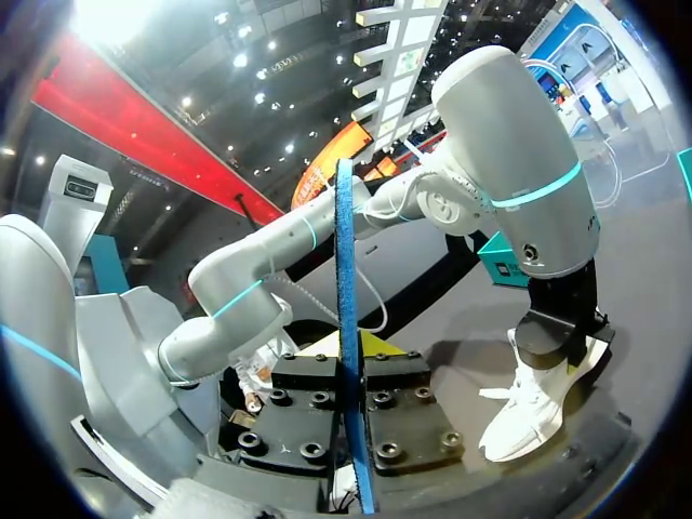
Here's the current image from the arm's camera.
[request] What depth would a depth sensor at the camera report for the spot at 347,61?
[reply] Roughly 15.1 feet
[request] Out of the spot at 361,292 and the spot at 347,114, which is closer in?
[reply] The spot at 361,292
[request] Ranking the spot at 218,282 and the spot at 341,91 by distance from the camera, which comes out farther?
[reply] The spot at 341,91
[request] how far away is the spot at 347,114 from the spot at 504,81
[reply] Roughly 25.1 feet
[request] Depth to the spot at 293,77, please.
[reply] Roughly 14.2 feet
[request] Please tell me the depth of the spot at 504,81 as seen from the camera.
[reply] Roughly 0.3 feet
